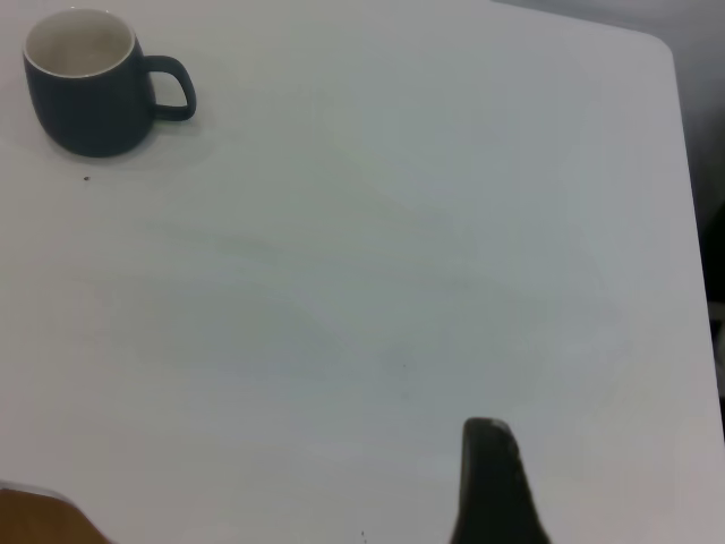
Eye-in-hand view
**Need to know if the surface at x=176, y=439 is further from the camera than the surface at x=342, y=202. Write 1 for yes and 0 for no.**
0

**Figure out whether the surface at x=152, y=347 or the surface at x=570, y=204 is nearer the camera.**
surface at x=152, y=347

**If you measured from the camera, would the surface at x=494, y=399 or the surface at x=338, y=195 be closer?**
surface at x=494, y=399

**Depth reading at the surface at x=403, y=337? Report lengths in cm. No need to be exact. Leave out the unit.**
52

